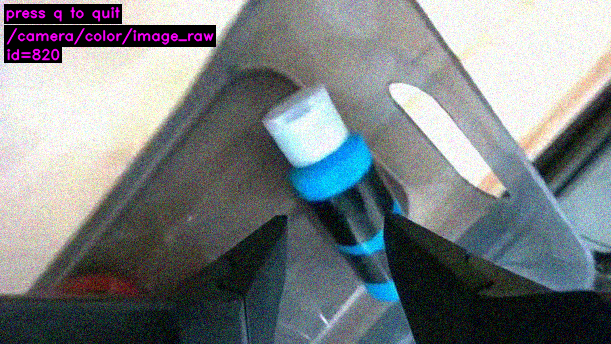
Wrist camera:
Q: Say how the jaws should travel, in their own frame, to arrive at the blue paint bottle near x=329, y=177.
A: 4 millimetres to the left, then 14 millimetres up, then 11 millimetres forward
